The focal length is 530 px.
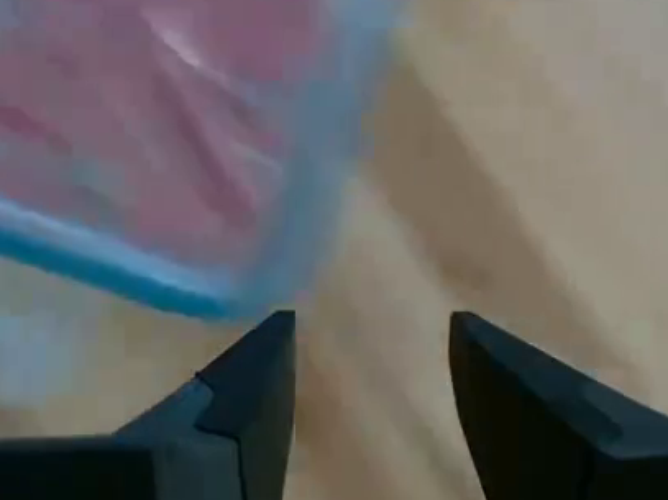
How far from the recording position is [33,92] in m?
0.230

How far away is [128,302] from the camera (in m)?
0.221

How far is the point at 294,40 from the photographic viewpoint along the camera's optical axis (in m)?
0.229

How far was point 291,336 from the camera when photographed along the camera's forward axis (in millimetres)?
97

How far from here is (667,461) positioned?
47 mm

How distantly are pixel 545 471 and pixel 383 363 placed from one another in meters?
0.149

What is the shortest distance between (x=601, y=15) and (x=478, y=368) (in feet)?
0.671

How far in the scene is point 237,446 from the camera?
0.062 metres

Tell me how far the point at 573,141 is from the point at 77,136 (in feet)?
0.693

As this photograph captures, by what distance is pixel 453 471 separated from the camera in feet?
0.691

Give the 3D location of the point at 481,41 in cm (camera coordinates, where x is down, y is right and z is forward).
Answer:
(-8.9, 6.3, 22.6)

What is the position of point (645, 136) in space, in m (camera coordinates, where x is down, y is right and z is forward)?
(-0.047, 0.131, 0.220)

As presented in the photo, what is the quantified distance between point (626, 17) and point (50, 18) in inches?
9.90

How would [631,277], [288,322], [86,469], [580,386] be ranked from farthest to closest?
[631,277] > [288,322] > [580,386] > [86,469]

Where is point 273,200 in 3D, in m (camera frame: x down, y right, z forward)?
(-0.021, -0.025, 0.223)

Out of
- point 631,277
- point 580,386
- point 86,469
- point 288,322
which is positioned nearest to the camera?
point 86,469

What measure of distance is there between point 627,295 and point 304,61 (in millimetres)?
166

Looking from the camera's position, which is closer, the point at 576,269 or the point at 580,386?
the point at 580,386

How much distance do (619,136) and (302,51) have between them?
0.139 m

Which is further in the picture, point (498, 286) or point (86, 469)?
point (498, 286)

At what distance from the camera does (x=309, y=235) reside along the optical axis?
8.70 inches

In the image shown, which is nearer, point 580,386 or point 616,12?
point 580,386

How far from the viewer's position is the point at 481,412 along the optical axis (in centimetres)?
8.7
